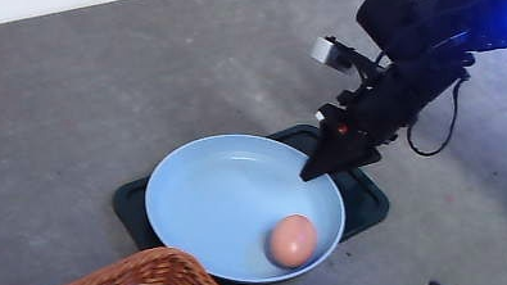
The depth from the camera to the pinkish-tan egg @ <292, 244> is 22.0in.
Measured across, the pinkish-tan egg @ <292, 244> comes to 1.8in.
